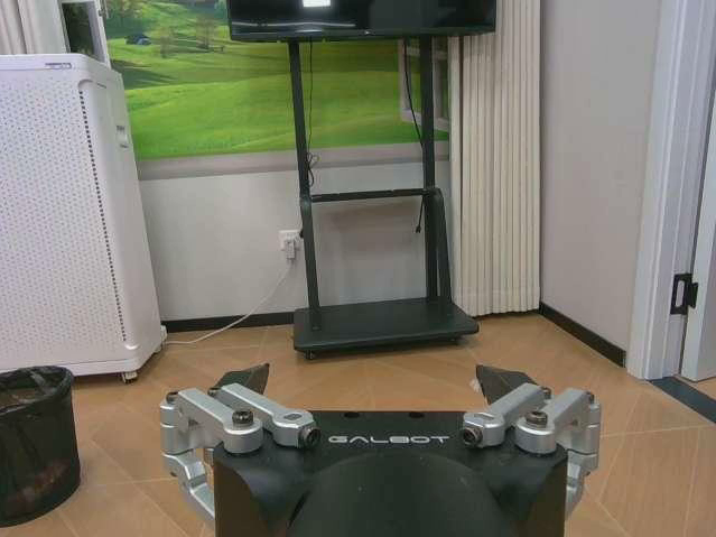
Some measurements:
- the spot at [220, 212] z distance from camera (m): 1.9
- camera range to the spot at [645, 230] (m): 1.3
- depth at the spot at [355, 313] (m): 1.9
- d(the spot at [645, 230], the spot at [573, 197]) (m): 0.4
